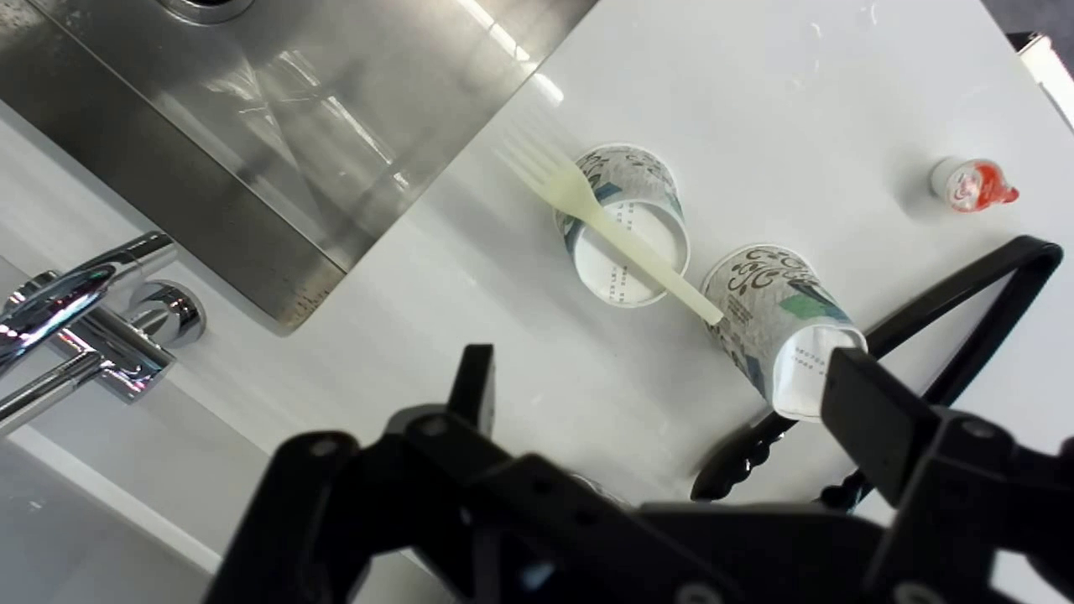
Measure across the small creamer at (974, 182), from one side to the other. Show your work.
True size ≈ 3.3 cm
Opposite edges: (974, 159), (974, 212)
Apparent size = 212 - 159 = 53 px
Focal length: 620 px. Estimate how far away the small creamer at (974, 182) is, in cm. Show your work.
Depth = focal length × true size / apparent size = 620 × 3.3 / 53 = 38.6 cm
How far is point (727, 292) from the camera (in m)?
0.415
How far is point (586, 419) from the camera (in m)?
0.491
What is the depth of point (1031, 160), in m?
0.404
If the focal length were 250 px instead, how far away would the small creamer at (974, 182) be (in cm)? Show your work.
Depth = focal length × true size / apparent size = 250 × 3.3 / 53 = 15.6 cm
